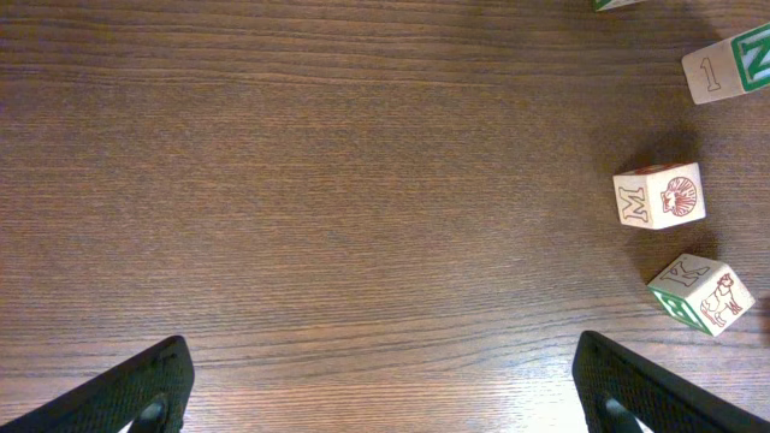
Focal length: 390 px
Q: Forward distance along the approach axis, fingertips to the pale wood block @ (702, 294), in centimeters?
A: 10.1 centimeters
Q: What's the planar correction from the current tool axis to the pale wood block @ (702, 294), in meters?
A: Right by 0.173 meters, then down by 0.058 meters
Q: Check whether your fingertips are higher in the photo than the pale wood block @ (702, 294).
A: No
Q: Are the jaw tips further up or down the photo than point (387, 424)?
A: Up
